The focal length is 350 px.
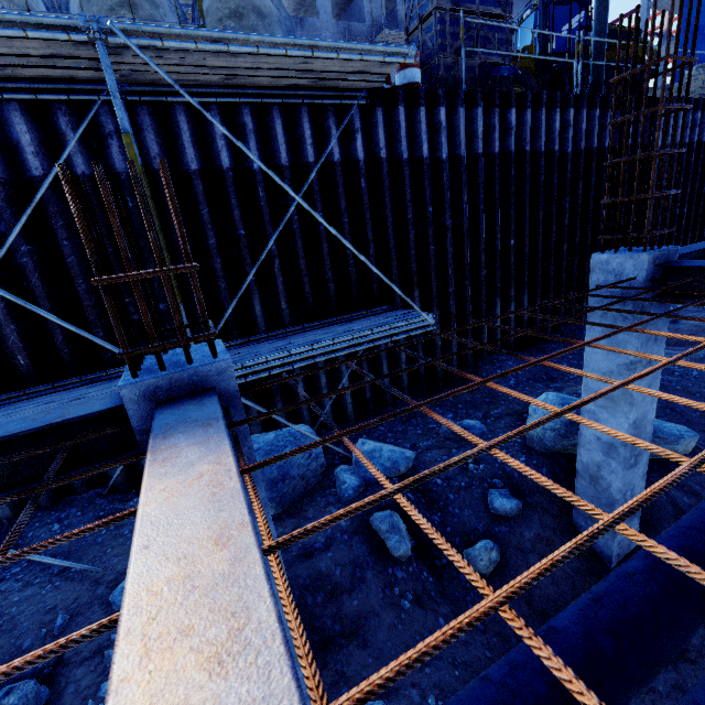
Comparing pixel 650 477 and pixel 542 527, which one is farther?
pixel 650 477

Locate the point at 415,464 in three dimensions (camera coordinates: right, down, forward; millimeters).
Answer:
(1171, 2068, 6520)

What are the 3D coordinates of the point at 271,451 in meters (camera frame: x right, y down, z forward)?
(-1.25, 1.52, 5.44)

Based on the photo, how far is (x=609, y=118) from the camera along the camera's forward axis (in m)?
9.32

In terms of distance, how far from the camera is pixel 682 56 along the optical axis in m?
3.37

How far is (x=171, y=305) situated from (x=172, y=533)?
1365mm

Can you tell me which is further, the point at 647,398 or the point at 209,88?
the point at 209,88

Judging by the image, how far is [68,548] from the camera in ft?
16.9

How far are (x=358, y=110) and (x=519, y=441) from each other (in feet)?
22.6

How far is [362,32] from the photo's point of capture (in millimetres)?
28594

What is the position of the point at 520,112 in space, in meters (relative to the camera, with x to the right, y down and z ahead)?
(3.89, -5.55, 8.17)

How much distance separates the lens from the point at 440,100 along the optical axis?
7.14 meters

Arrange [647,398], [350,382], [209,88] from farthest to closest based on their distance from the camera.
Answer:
[350,382]
[209,88]
[647,398]

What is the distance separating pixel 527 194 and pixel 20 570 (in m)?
11.9

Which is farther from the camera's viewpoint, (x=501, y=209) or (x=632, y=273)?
(x=501, y=209)

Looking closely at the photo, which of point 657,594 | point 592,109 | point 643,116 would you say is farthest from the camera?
point 592,109

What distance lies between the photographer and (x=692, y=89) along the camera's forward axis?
12781 mm

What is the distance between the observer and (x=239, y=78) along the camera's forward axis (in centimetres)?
518

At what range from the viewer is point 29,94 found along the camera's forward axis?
454 cm

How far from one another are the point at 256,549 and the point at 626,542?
6465 mm

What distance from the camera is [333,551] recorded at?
467 centimetres

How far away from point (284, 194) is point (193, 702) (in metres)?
6.71

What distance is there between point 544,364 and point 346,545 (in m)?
3.82
